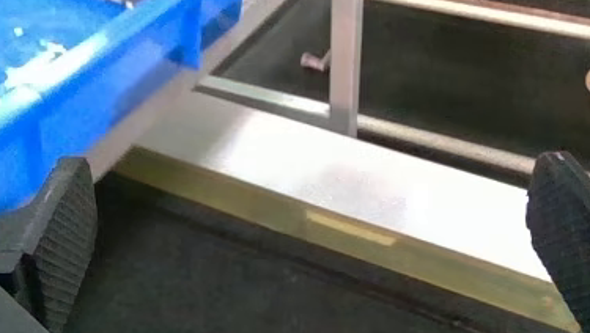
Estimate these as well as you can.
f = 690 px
- distance camera the surface at column 413, row 132
- 1324 millimeters
- Tell me how far it is between the surface at column 282, row 329 and the surface at column 165, row 215.
- 136 millimeters
- Which is more close to camera, the surface at column 337, row 24 or the surface at column 165, row 215?
- the surface at column 165, row 215
- Guess how far the surface at column 156, row 267 is from the lens.
- 501 millimeters
- Judge whether the surface at column 375, row 245 lies more than 270 millimeters away from the camera. Answer yes or no.
- yes
- What's the camera's distance to the surface at column 282, row 329?
- 468 millimeters
